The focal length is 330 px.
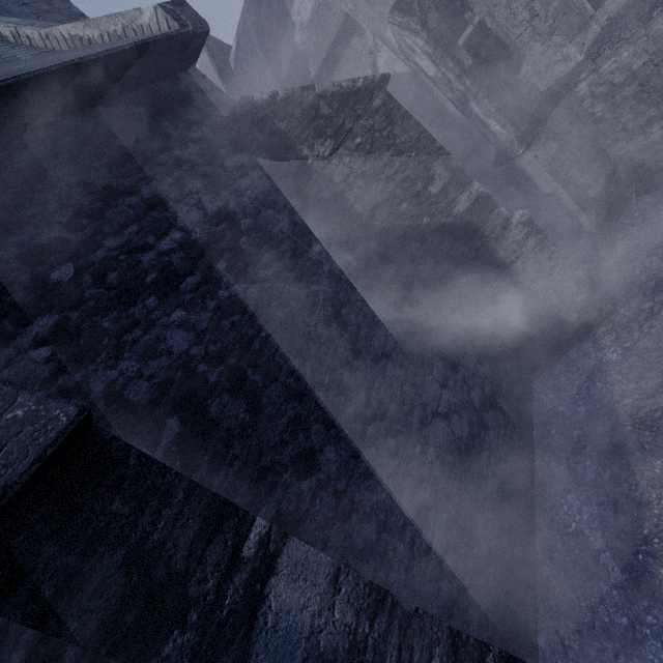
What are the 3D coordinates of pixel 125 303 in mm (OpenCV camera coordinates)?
(-1720, -238, 2773)

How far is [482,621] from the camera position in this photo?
3.31m

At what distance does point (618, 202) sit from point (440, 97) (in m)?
4.68

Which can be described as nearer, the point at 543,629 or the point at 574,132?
the point at 543,629

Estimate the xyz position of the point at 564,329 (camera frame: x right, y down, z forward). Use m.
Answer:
(3.69, -0.02, 5.25)

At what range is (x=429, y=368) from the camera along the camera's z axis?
4414 mm

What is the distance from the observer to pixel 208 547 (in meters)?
1.51

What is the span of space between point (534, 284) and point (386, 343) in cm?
262

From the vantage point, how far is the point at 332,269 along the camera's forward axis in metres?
4.20

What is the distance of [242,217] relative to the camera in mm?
3795

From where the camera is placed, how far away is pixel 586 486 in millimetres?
4055

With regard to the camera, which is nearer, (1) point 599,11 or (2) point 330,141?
(2) point 330,141

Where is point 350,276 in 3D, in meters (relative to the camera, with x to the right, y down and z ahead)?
(0.25, -0.72, 4.34)

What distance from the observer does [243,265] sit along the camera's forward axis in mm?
3537

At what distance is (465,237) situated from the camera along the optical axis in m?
4.72

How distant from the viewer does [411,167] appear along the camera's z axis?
14.3 ft

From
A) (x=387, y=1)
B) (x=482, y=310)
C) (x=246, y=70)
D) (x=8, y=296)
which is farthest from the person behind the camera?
(x=246, y=70)

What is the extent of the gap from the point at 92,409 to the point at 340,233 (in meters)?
3.44

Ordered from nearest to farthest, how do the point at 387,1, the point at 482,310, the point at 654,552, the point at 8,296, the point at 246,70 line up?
the point at 8,296
the point at 654,552
the point at 482,310
the point at 387,1
the point at 246,70

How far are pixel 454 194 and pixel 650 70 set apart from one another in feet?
13.3

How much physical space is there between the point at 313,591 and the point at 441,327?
3926 mm

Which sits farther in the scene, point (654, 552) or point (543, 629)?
point (543, 629)

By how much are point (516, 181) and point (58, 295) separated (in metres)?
7.39
